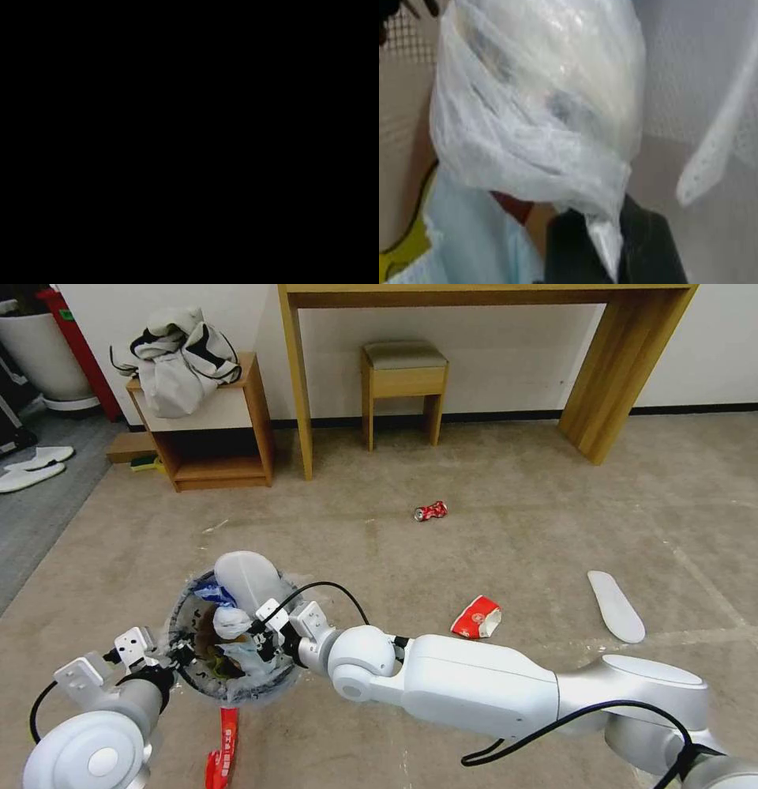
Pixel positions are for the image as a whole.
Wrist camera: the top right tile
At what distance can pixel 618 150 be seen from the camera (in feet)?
0.369

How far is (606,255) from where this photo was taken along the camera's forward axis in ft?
0.337

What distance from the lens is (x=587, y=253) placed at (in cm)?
10.4

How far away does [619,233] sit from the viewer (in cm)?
10.6
